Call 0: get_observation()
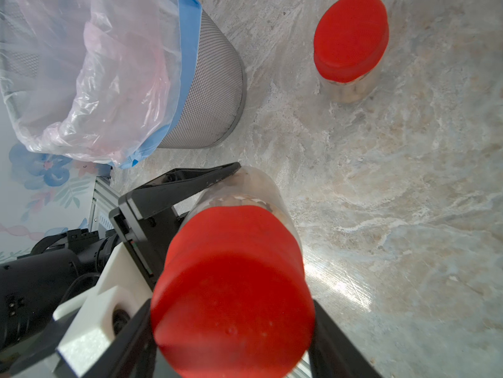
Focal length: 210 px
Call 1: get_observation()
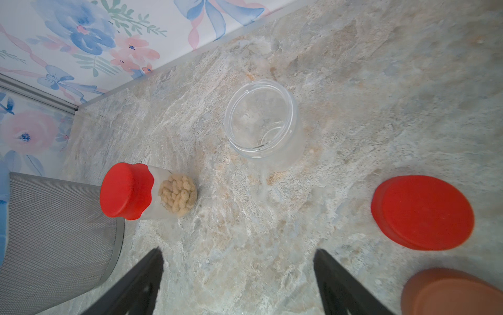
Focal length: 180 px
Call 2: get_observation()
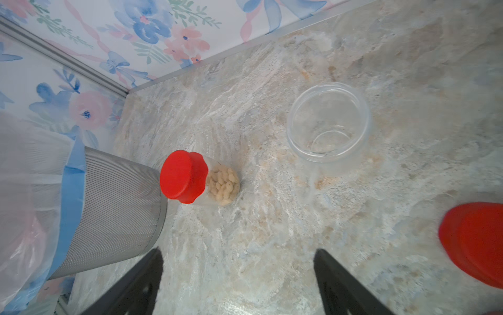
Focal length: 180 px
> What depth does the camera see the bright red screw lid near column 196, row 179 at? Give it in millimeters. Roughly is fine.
234
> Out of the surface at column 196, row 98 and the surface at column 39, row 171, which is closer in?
surface at column 39, row 171
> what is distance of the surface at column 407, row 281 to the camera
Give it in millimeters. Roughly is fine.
194
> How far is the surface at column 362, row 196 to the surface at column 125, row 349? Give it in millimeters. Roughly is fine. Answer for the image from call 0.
348
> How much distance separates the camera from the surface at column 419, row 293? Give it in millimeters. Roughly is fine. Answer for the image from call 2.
187
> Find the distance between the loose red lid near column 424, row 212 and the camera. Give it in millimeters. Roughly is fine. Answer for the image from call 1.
168
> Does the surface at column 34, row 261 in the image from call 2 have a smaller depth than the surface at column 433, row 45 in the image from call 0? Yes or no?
Yes.
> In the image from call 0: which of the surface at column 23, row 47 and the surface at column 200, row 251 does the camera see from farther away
surface at column 23, row 47
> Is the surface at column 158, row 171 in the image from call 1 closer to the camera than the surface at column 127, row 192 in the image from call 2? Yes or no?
Yes.
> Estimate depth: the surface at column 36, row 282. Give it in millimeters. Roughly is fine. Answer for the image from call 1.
268
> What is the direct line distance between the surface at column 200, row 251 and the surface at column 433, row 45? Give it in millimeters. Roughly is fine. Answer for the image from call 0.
391
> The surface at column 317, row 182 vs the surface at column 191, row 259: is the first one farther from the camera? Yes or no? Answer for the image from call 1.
No.
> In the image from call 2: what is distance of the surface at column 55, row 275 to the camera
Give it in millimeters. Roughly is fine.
282
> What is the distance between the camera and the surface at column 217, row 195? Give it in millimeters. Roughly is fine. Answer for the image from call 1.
305
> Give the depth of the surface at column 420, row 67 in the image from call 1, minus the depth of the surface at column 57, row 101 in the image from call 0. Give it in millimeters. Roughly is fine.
-63
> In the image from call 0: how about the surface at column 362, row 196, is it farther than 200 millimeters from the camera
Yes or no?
Yes.
